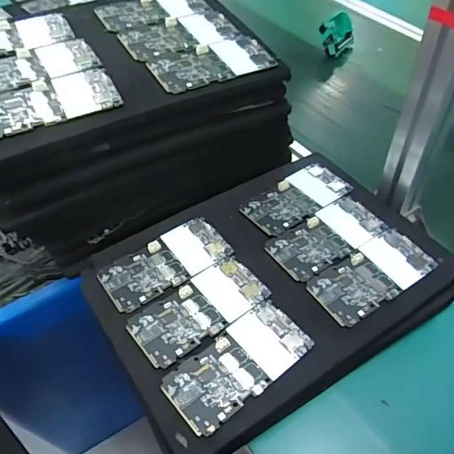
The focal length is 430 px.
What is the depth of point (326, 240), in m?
0.47
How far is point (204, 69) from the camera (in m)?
0.47
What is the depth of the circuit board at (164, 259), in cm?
45.3
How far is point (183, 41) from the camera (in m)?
0.50
